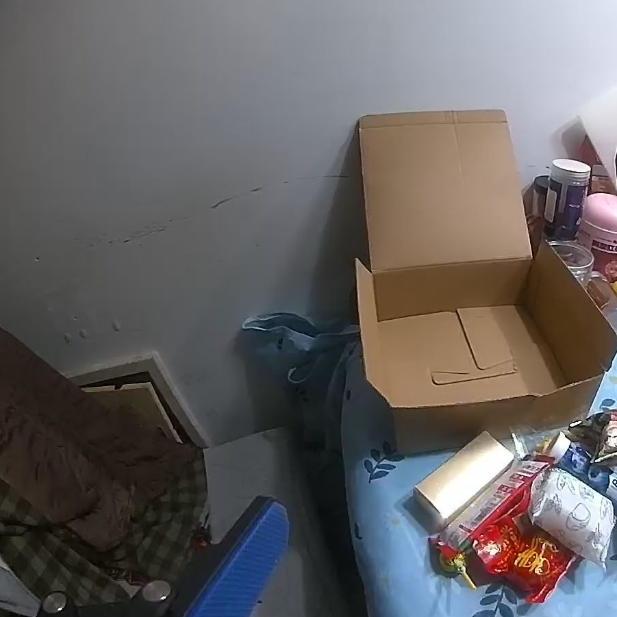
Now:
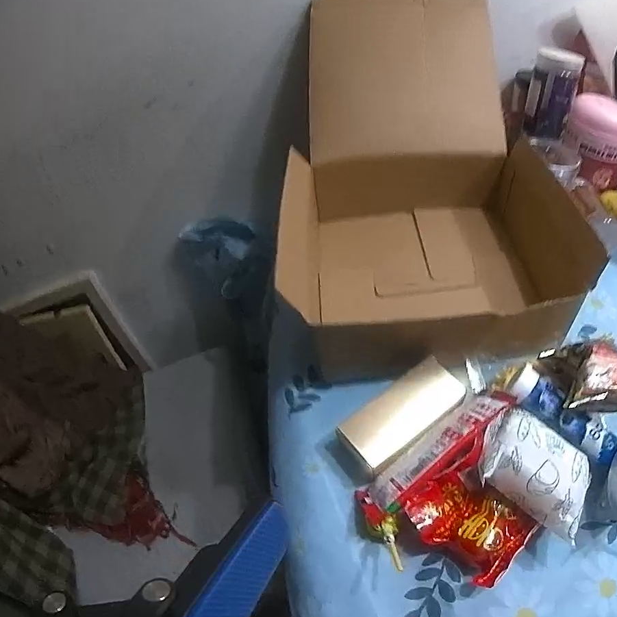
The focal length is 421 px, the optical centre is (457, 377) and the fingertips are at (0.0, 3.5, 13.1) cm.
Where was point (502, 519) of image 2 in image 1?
[547, 551]
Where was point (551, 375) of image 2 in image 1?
[580, 440]
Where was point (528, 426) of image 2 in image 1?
[564, 479]
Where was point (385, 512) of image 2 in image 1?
[457, 550]
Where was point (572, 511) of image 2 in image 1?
[602, 541]
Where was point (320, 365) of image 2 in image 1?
[395, 440]
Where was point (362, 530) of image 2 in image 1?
[437, 567]
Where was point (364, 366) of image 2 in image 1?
[430, 441]
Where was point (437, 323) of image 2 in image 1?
[488, 405]
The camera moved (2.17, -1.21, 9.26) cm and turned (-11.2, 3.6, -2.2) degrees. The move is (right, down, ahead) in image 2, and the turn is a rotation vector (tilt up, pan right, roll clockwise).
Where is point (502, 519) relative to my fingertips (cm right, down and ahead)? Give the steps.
Same point in image 1: (547, 551)
Lens distortion: too large to triangulate
Estimated depth: about 28.4 cm
Right of the camera: about 3.1 cm
Down from the camera: about 10.0 cm
Offset = (right, down, depth) - fingertips = (3.1, 10.0, 28.4) - (0.0, 3.5, 13.1) = (3.1, 6.5, 15.3) cm
Between the fingers? no
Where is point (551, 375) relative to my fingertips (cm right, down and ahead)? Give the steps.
Same point in image 1: (580, 440)
Lens distortion: too large to triangulate
Estimated depth: about 33.3 cm
Right of the camera: about 7.6 cm
Down from the camera: about -0.1 cm
Offset = (right, down, depth) - fingertips = (7.6, -0.1, 33.3) - (0.0, 3.5, 13.1) = (7.6, -3.6, 20.2) cm
Between the fingers? no
